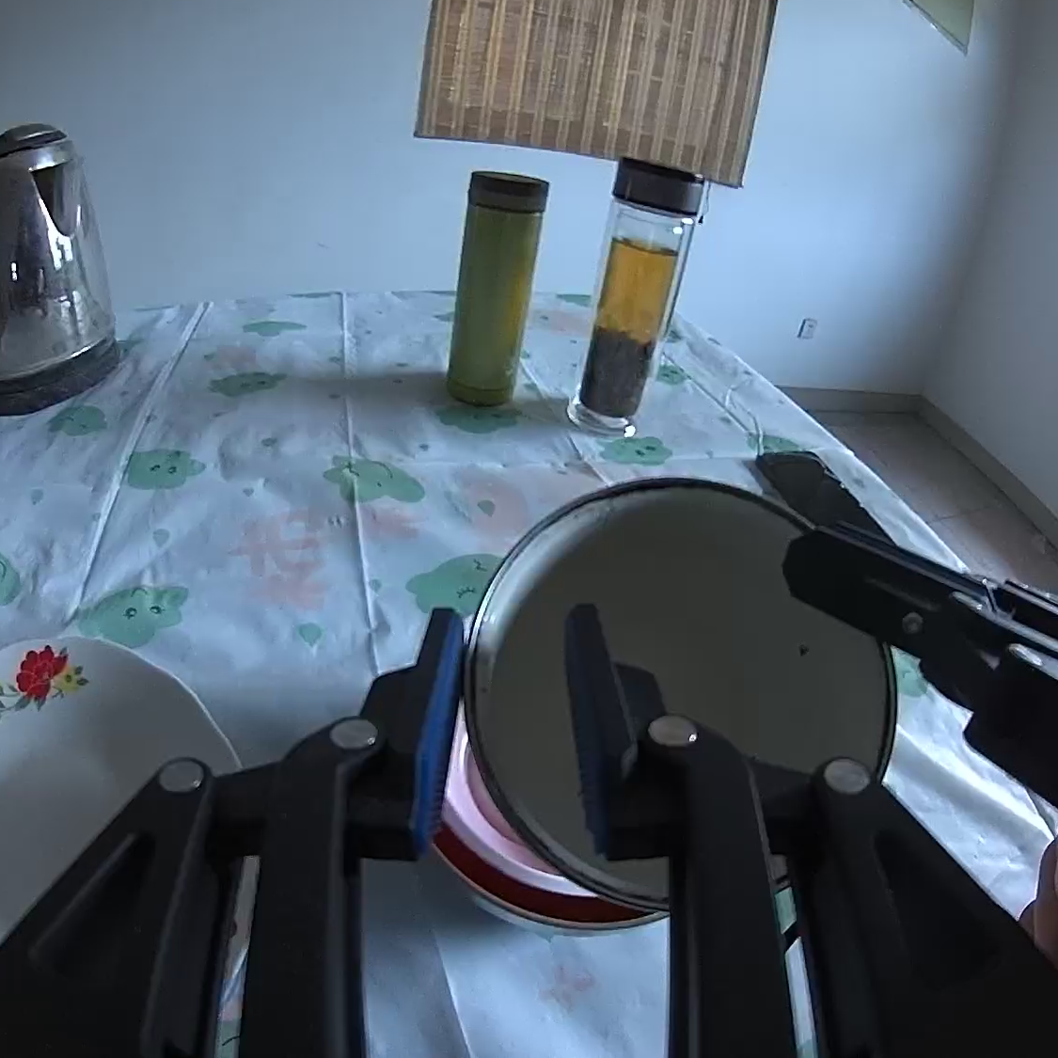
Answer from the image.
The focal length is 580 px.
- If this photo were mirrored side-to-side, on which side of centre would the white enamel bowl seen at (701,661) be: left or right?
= left
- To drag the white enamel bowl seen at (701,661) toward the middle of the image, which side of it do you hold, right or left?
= left
